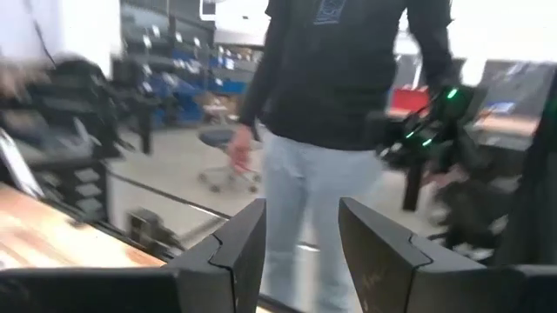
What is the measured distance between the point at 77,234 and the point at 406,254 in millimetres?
522

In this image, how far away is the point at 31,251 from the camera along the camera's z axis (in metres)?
0.39

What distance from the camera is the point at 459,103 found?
39.9 centimetres

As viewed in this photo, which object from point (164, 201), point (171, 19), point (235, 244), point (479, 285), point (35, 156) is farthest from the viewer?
point (171, 19)

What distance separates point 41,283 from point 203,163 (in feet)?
12.34

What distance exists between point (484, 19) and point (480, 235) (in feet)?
11.76

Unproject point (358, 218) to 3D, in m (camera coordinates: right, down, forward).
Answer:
(0.024, 0.018, 0.086)

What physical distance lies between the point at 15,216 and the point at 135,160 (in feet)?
10.68

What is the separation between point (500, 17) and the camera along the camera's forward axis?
294.6 centimetres

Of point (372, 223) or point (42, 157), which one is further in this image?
point (42, 157)

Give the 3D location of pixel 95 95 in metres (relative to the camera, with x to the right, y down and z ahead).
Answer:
(-0.490, -0.170, 0.740)

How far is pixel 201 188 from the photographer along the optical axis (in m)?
2.87

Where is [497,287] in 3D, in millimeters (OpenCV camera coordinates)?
(31, 18, 39)

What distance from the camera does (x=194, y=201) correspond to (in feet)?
8.37

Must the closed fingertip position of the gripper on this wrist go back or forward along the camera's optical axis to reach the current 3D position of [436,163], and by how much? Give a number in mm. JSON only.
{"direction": "forward", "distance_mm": 294}

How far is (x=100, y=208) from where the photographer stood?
79.8 cm

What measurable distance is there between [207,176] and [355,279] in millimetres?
3179

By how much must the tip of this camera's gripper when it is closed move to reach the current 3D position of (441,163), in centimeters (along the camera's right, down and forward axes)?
(22.1, -1.2, 29.2)

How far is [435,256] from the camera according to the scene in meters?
0.06

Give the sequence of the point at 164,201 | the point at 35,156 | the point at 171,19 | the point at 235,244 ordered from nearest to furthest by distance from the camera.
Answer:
1. the point at 235,244
2. the point at 35,156
3. the point at 164,201
4. the point at 171,19

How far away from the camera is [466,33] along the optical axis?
304.3 centimetres

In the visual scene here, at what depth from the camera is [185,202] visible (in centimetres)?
252.8

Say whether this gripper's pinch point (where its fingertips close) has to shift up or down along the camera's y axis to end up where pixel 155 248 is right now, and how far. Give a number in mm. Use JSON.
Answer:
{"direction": "down", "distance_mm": 114}

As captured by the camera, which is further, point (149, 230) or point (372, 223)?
point (149, 230)

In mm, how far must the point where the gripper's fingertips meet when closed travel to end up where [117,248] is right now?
418

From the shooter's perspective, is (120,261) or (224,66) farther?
(224,66)

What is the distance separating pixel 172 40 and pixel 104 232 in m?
4.96
